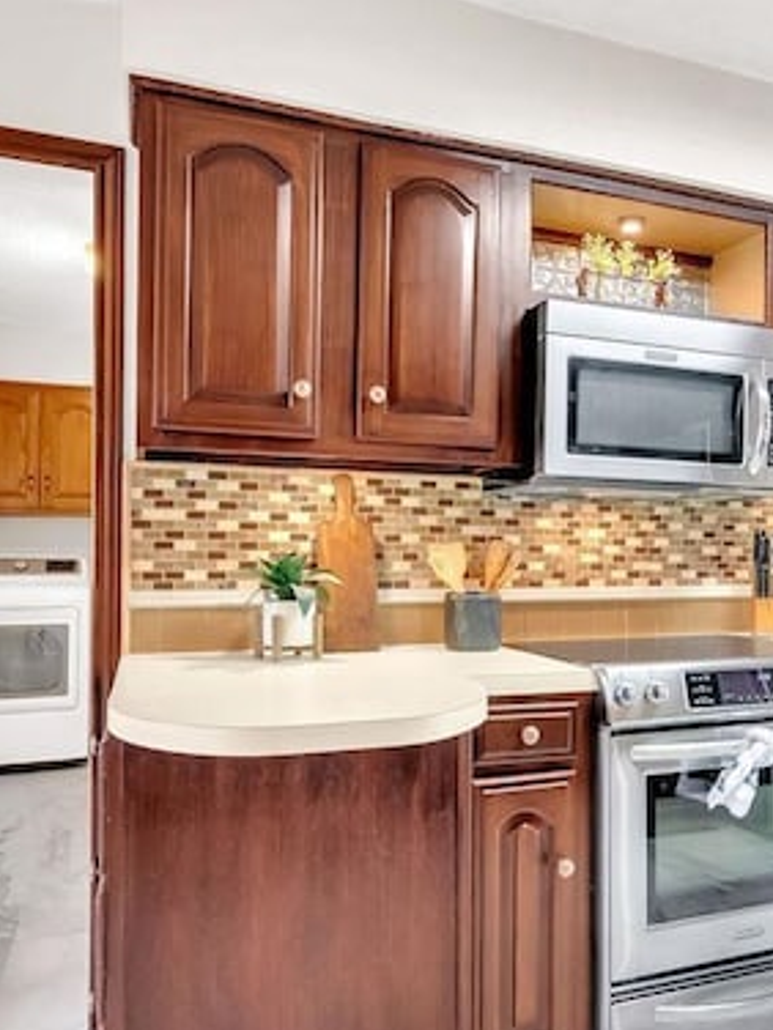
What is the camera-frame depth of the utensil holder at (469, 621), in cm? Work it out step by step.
Edges: (472, 590), (472, 652)
True span across the line of sight: about 15.9 cm
Span in the image = 652 - 590 = 62 px
Focal length: about 910 px
Depth = focal length * true span / span in the image = 910 * 15.9 / 62 = 233.4 cm
